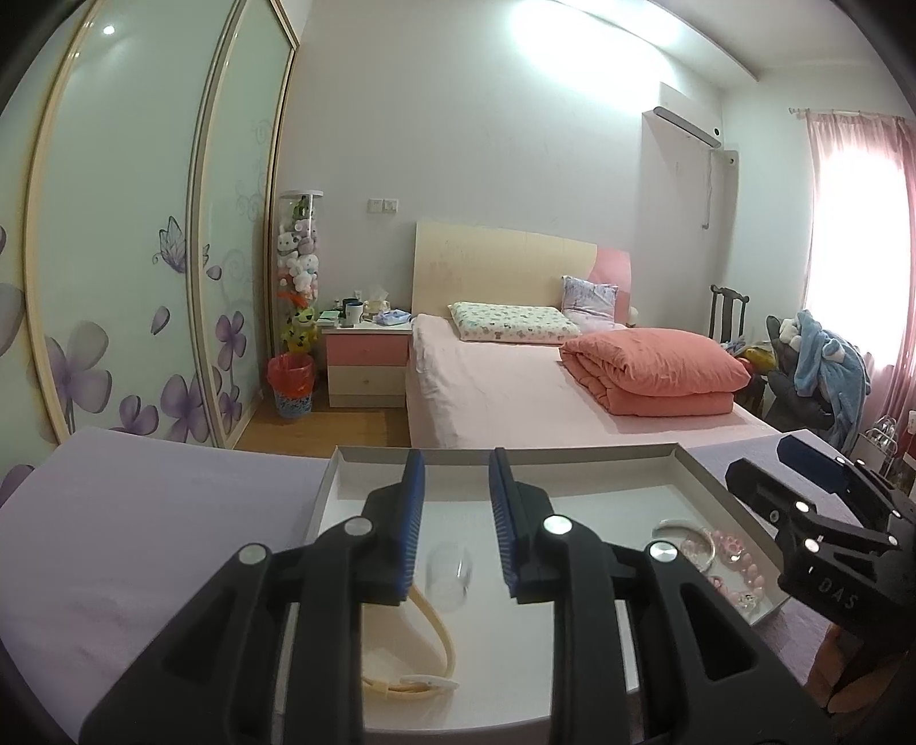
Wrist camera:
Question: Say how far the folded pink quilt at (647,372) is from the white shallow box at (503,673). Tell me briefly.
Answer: 110.2 centimetres or so.

